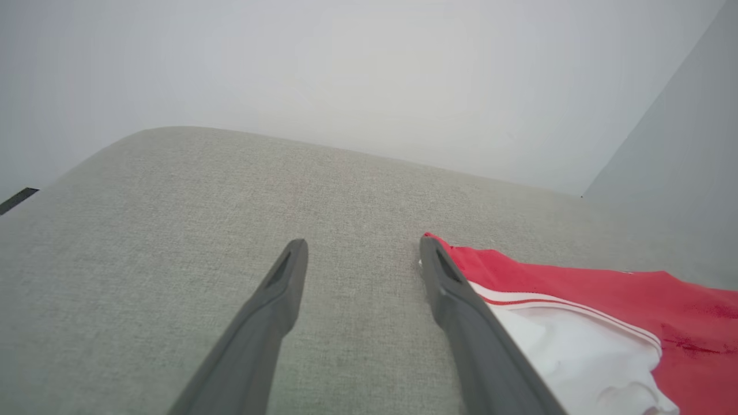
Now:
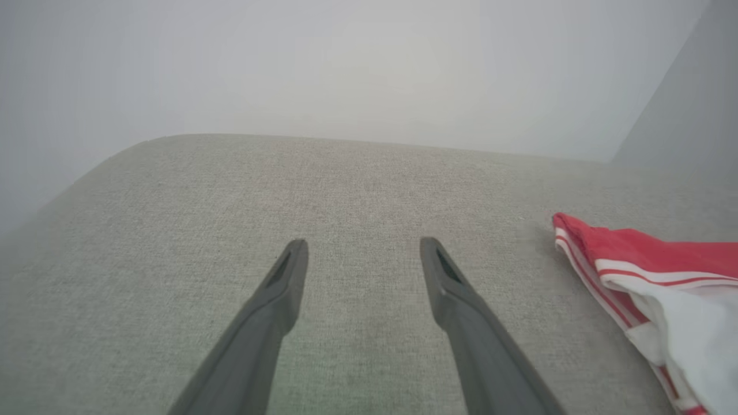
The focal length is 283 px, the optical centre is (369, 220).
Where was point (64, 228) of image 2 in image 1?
[80, 208]
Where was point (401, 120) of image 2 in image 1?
[397, 134]
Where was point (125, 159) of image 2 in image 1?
[136, 146]
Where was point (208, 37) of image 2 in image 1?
[223, 34]
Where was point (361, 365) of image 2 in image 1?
[348, 351]
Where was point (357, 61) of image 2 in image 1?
[362, 76]
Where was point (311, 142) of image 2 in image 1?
[314, 150]
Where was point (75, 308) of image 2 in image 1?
[98, 283]
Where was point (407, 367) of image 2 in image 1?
[386, 356]
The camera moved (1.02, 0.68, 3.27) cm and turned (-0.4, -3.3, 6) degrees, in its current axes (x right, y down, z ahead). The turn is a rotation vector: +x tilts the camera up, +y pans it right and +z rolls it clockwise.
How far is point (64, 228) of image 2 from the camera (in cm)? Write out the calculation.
Match in image 1: (80, 208)
Lens distortion: too large to triangulate
Depth ≈ 22.1 cm
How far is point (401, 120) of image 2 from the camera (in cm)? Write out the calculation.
Match in image 1: (397, 134)
Lens distortion: small
Without the rotation = (397, 134) rotated by (0.4, 3.3, -6) degrees = (404, 128)
Disparity in y = 128 − 120 = 8 px, too small to triangulate
Depth ≈ 55.4 cm
